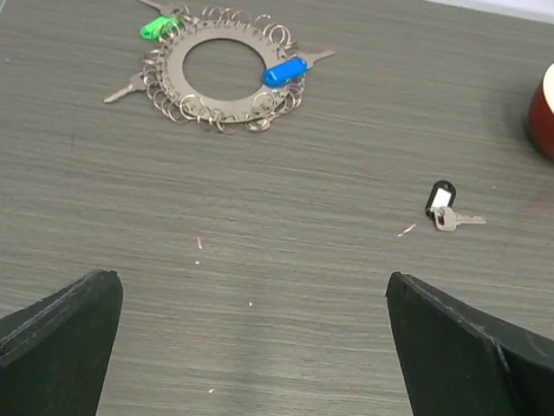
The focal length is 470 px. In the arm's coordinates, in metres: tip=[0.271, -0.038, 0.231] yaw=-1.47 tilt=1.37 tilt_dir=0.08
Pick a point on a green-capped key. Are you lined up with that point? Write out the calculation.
Green-capped key: pixel (151, 30)
Where the gripper would land if lowered vertically: (221, 390)
Offset right in the picture ≈ -0.087 m
Offset up in the picture ≈ 0.356 m
Picture right, in the arm's axes = (cos(yaw), sin(yaw)) = (cos(-1.47), sin(-1.47)) = (0.101, -0.995)
Picture up, in the arm's axes = (-sin(yaw), cos(yaw)) = (0.995, 0.101)
Move = offset right × picture right + offset up × picture up = -0.087 × (0.101, -0.995) + 0.356 × (0.995, 0.101) = (0.345, 0.123) m
New position = tip + move = (0.271, -0.038) + (0.345, 0.123) = (0.616, 0.085) m
Distance to move = √(0.345² + 0.123²) = 0.366 m
Lined up (within 0.02 m)? 0.366 ≥ 0.02, so no
